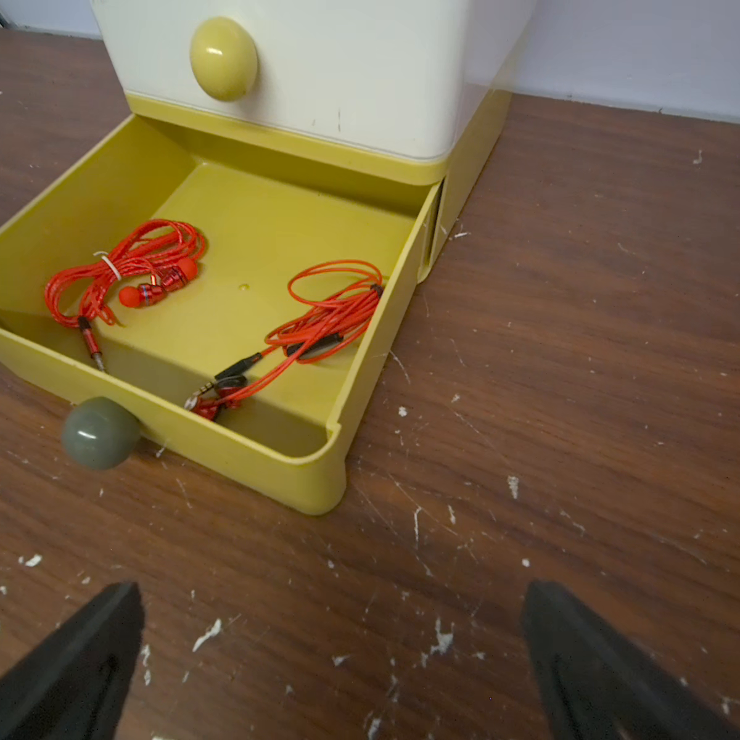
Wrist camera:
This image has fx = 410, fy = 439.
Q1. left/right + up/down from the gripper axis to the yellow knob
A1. I'd say 4.1 cm to the left and 11.9 cm up.

